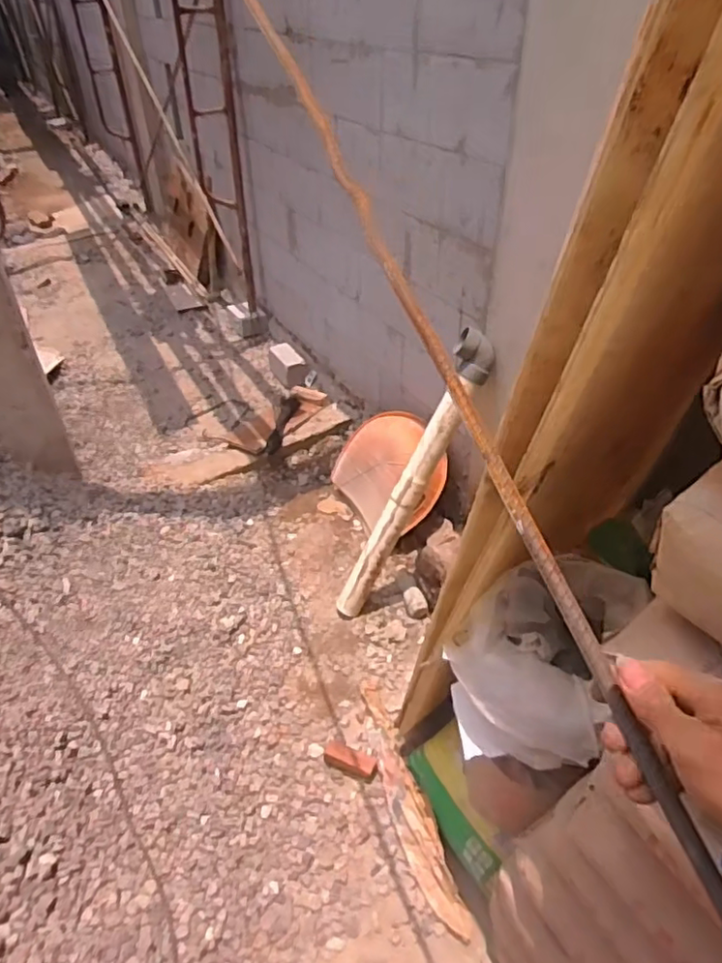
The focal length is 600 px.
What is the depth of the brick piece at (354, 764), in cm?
145.1
